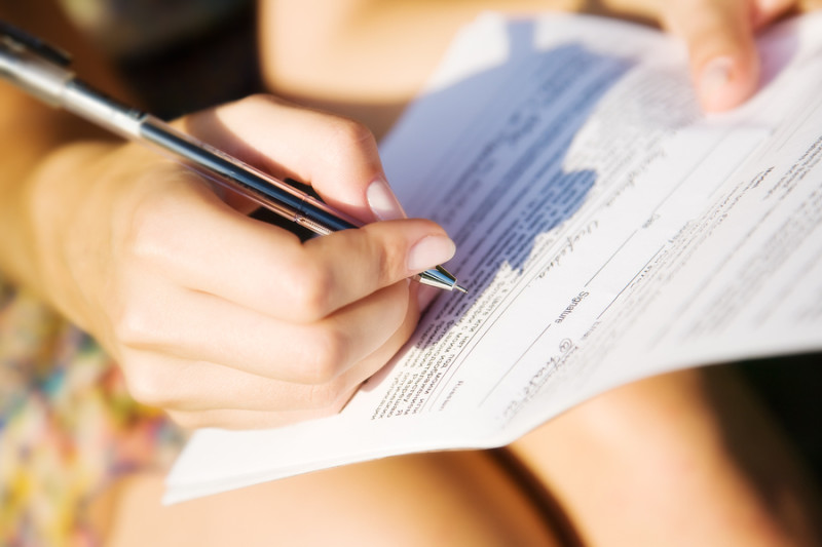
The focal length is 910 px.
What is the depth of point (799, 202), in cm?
24.6
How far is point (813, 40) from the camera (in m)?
0.319
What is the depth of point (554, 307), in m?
0.256
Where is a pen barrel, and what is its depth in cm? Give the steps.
Position in the image: (245, 179)
Edges: (140, 125), (358, 226)
Span in pixels = sqrt((358 - 140)^2 + (226 - 125)^2) = 240 px
Real span: about 6.6 cm
Distance = focal length * real span / span in pixels = 910 * 6.6 / 240 = 25.0 cm
